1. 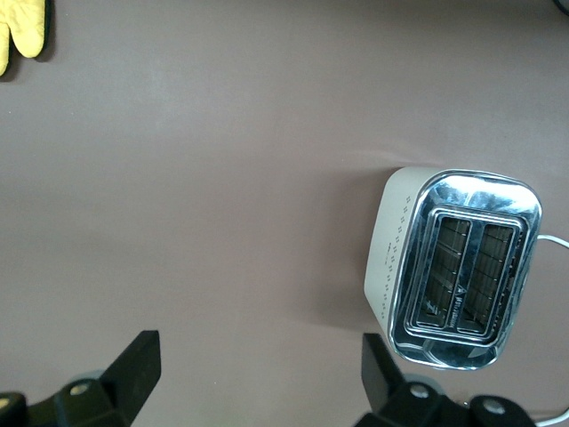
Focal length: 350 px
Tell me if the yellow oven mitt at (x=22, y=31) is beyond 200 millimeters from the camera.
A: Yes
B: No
A
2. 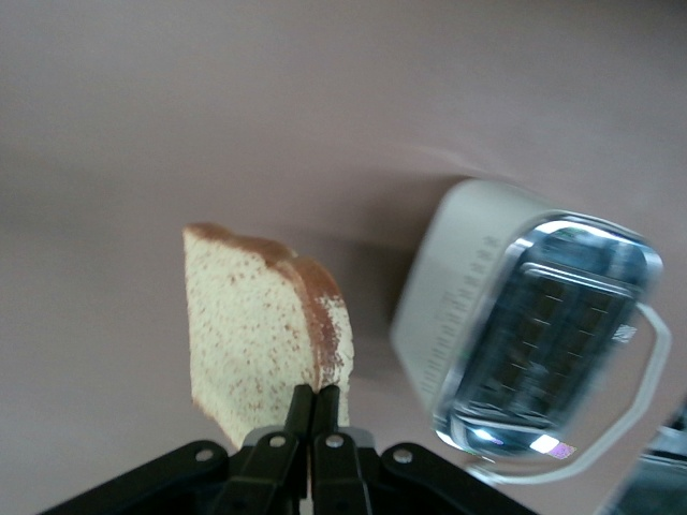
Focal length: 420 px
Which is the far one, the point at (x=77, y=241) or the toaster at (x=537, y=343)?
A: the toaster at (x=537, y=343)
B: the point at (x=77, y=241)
B
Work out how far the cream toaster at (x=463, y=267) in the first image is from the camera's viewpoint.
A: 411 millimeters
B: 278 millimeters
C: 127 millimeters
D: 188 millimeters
A
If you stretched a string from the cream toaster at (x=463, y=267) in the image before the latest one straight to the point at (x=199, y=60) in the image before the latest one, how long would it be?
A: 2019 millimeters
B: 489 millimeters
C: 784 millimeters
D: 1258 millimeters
B
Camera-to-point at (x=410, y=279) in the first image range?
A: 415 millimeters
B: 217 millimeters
A
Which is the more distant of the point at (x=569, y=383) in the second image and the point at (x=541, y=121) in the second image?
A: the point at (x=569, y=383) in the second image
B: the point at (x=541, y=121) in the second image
B
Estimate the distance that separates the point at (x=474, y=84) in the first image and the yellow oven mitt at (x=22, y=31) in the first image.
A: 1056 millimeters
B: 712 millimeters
B
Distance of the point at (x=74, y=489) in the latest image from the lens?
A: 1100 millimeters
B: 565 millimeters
B
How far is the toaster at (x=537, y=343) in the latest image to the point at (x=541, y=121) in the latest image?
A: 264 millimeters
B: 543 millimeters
A
